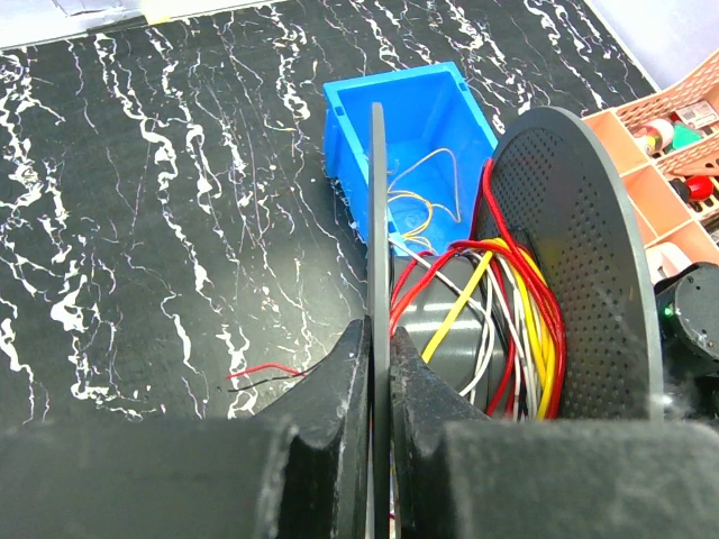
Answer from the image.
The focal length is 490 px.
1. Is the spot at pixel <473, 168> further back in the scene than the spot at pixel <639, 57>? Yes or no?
no
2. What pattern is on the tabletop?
White marble-like veins on black
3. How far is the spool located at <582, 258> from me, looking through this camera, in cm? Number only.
14.0
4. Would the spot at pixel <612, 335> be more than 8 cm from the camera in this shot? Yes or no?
yes
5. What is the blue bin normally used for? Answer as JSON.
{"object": "blue bin", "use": "holding and storing small items"}
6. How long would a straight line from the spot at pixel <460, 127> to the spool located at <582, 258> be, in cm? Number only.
42.8
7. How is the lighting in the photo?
The scene is brightly lit, with the pale surfaces near the top looking almost washed out.
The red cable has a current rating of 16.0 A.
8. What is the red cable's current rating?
16.0 A
